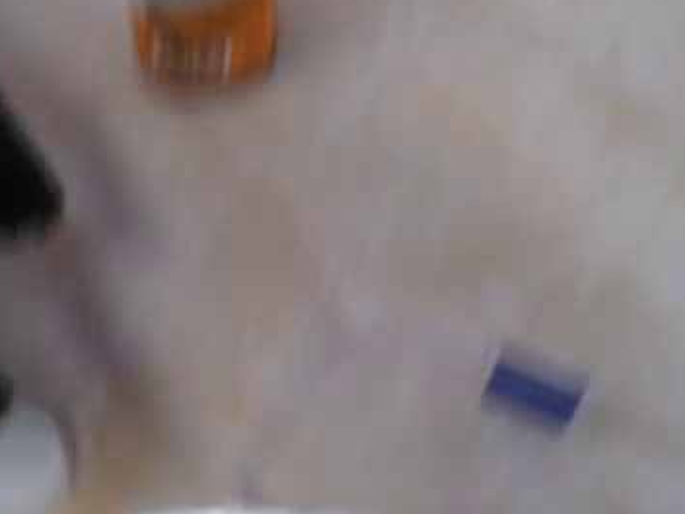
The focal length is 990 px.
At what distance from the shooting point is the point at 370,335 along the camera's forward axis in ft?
0.938

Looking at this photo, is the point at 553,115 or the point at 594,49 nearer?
the point at 553,115

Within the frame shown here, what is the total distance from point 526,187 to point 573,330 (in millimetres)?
57

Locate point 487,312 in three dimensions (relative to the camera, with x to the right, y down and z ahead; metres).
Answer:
(0.043, 0.016, 0.294)

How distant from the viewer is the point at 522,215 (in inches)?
12.56

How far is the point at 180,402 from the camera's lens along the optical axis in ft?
0.878

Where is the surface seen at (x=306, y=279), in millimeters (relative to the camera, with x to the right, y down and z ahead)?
(-11, 7, 297)

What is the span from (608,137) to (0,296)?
8.33 inches

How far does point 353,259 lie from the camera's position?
303 mm

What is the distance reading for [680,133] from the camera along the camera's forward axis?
1.144ft

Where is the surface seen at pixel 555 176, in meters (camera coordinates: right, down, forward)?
(0.071, -0.027, 0.331)

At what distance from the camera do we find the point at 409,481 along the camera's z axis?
256mm

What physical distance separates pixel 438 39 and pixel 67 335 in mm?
184

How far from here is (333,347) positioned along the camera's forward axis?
0.927ft

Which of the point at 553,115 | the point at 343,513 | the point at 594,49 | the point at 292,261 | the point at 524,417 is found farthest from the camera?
the point at 594,49

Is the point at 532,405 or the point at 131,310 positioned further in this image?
the point at 131,310

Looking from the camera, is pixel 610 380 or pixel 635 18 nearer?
pixel 610 380

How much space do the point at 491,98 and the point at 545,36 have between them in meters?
0.046

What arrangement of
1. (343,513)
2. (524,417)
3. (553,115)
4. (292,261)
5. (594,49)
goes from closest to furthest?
(343,513), (524,417), (292,261), (553,115), (594,49)

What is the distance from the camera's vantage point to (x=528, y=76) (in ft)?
1.192

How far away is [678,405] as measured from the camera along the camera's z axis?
276mm

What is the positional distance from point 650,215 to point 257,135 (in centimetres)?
13.4

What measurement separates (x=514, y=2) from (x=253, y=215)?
15.4cm
